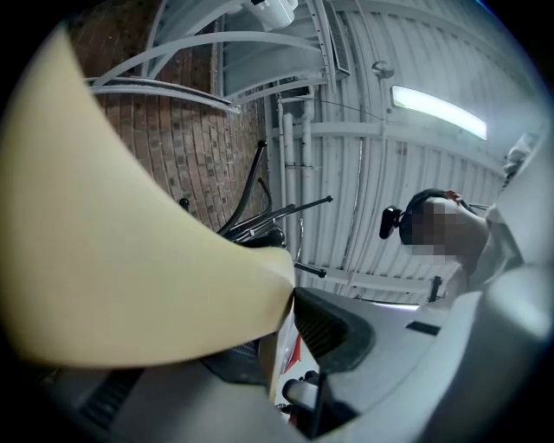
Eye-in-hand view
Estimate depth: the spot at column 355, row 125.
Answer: 97.0 cm
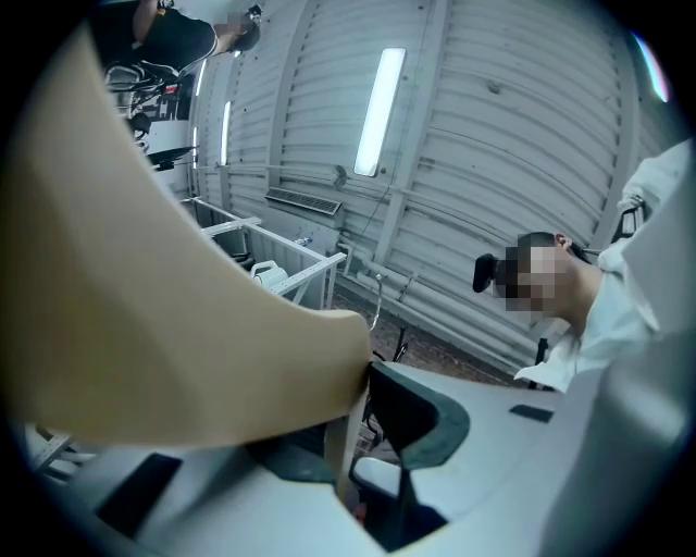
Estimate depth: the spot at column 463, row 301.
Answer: 156.1 cm
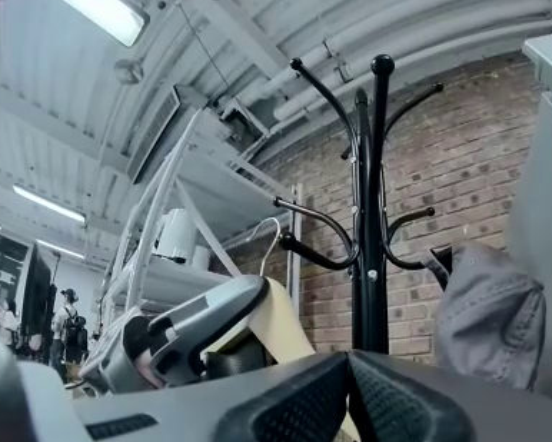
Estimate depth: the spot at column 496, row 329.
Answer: 10.6 cm
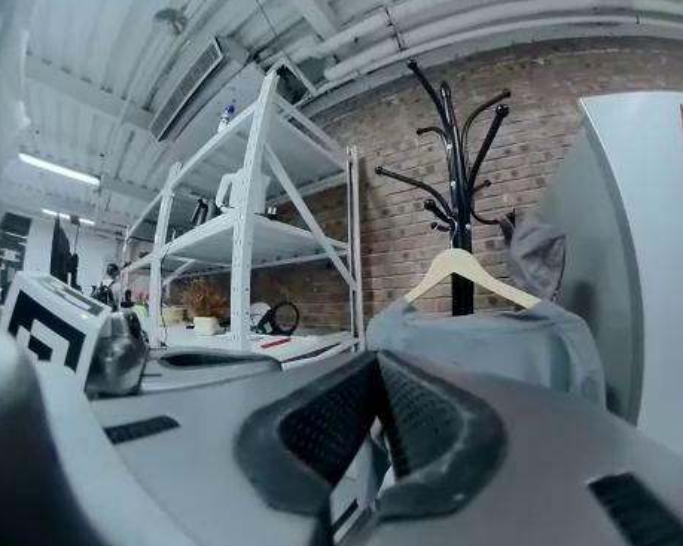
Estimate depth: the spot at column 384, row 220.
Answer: 109.1 cm
